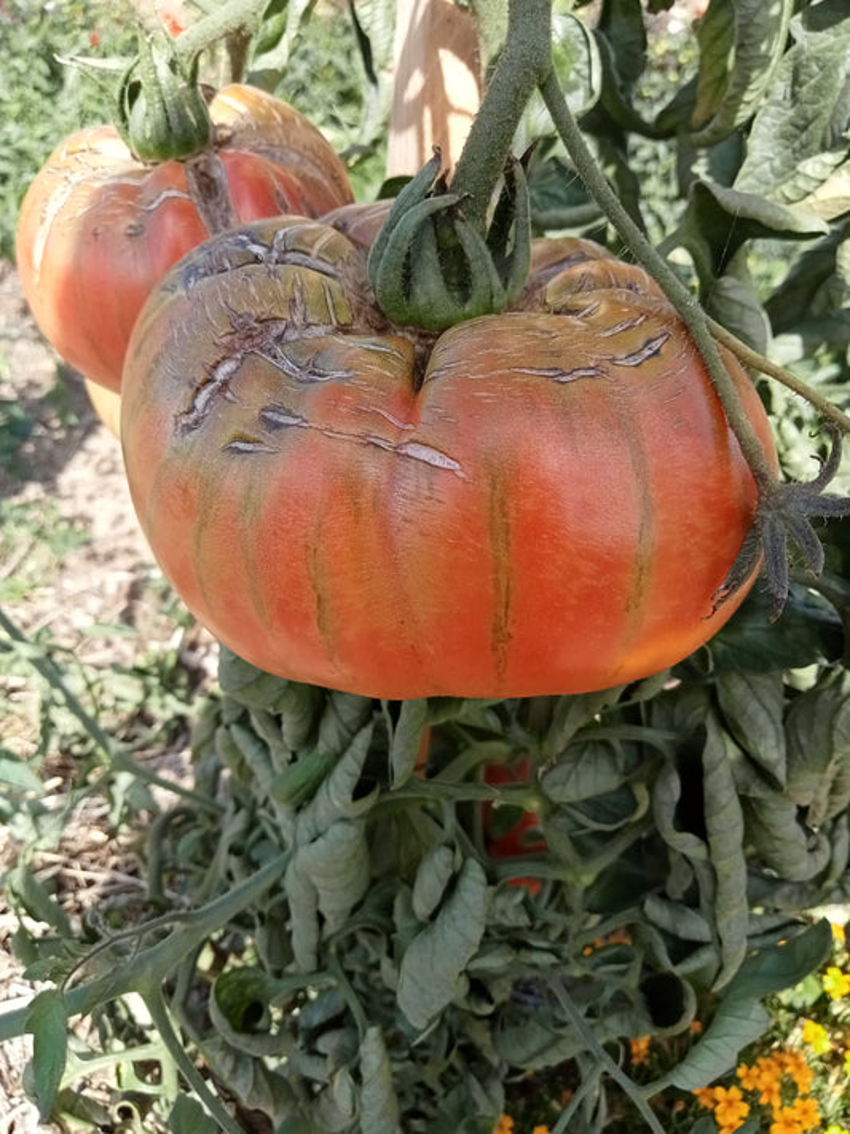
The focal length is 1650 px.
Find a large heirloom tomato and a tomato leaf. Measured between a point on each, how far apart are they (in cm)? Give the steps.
Large heirloom tomato: pixel (432, 472), depth ≈ 31.1 cm
Tomato leaf: pixel (724, 846), depth ≈ 40.7 cm
Offset across the image ≈ 11.3 cm
Depth offset = 40.7 - 31.1 = 9.6 cm
Total distance = √(offset across the image² + depth offset²) = √(11.3² + 9.6²) = 14.8 cm
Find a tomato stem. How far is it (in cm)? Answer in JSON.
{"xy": [662, 279], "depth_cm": 30.7}
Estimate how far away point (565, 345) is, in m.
0.319
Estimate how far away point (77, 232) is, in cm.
44.5
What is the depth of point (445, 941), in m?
0.410
